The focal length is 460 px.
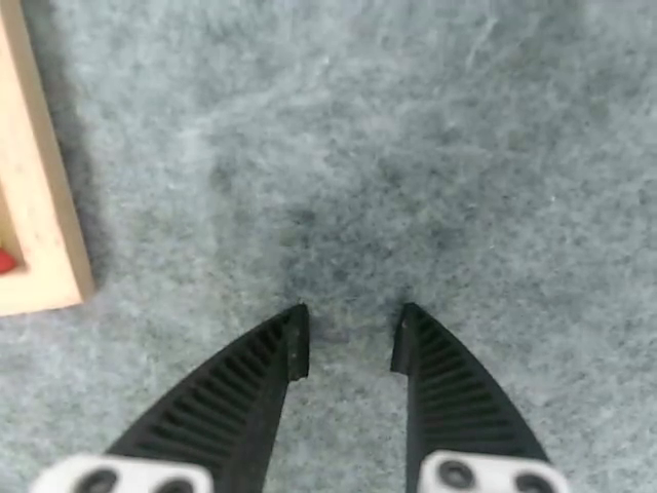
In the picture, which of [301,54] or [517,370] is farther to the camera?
[517,370]

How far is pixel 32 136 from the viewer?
0.097 m

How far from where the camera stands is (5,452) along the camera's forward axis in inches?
5.03

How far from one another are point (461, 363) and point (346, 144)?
5.6 centimetres

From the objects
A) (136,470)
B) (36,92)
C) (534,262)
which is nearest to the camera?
(136,470)

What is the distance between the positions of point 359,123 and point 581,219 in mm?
62

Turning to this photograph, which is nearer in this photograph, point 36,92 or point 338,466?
point 36,92

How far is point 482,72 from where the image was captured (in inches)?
4.24

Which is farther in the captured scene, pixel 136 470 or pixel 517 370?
pixel 517 370

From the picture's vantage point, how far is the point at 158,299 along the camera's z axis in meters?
0.118

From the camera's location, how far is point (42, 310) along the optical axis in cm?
11.6

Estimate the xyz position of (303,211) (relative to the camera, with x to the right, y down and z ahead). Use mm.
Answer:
(-8, -9, 114)

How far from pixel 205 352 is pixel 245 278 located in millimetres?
23

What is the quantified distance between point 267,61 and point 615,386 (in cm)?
12.8

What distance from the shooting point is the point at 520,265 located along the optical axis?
0.396ft

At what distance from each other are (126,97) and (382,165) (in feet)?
0.199

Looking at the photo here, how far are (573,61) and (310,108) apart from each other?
62 millimetres

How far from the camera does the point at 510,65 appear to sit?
4.24 inches

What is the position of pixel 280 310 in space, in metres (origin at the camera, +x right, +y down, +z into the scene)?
(-0.015, 0.017, 0.120)

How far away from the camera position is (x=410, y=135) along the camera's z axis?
0.110 metres

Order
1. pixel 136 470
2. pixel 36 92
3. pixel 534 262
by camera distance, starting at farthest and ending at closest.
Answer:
pixel 534 262, pixel 36 92, pixel 136 470

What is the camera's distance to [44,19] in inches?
3.95

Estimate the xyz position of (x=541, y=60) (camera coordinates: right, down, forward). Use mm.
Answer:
(47, -43, 108)
